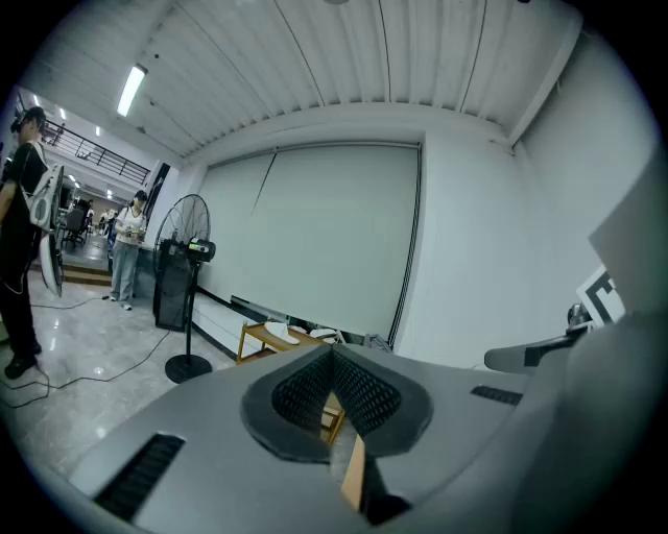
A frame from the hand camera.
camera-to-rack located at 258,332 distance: 0.82 meters
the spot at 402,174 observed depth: 1.31 meters
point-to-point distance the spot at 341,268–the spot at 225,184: 2.27 meters
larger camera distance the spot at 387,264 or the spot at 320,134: the spot at 320,134
